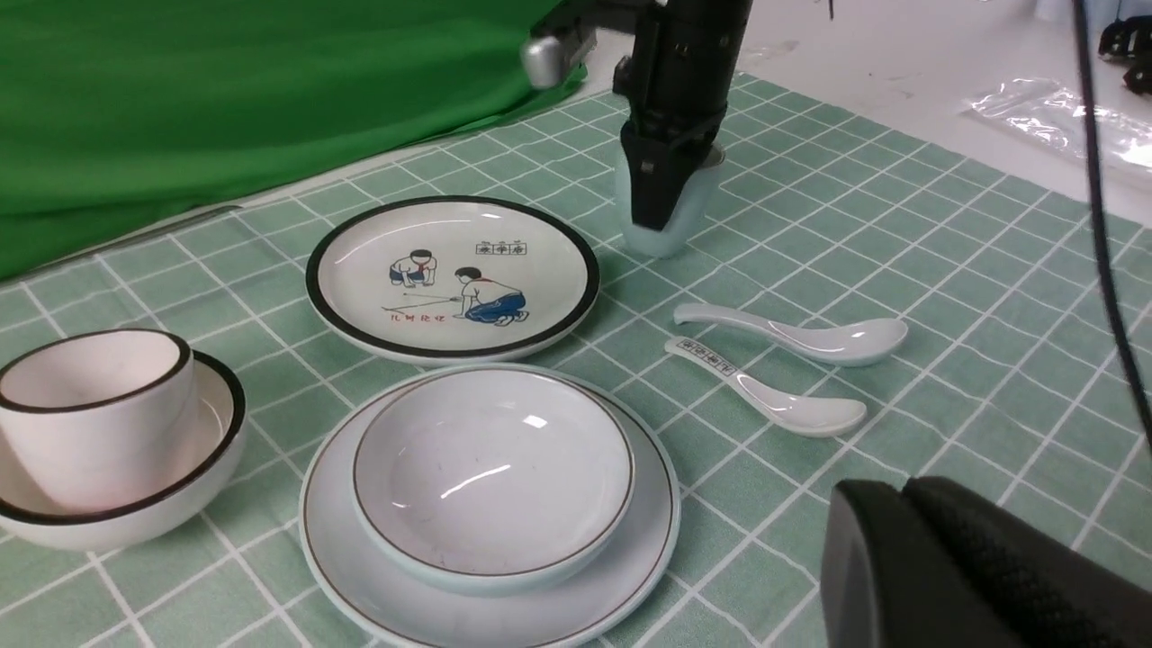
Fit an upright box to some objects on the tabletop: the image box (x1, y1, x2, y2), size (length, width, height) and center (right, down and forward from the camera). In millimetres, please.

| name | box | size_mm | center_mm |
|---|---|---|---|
| white spoon | [664, 337, 867, 437] | [124, 31, 27] | [104, 36, 475] |

